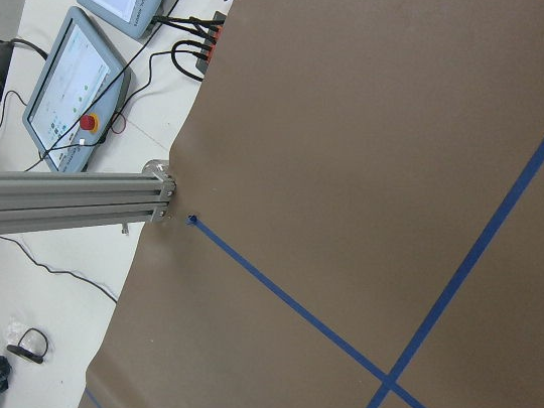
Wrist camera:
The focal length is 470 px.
In this image, the depth of the spot at (x=142, y=159) is roughly 857 mm.
The camera sees the spot at (x=436, y=45) at a depth of 451 mm.
The distance from the camera to the spot at (x=389, y=139) comes out to 482 mm.
A string stretched from the spot at (x=360, y=57) to the spot at (x=95, y=324) would measure 772 mm.
Seen from the camera, of the spot at (x=360, y=57) and the spot at (x=95, y=324) the further one is the spot at (x=95, y=324).
distance from the spot at (x=142, y=159) to the spot at (x=387, y=371) is roughly 573 mm
The image puts the spot at (x=209, y=244) at a depth of 632 mm.
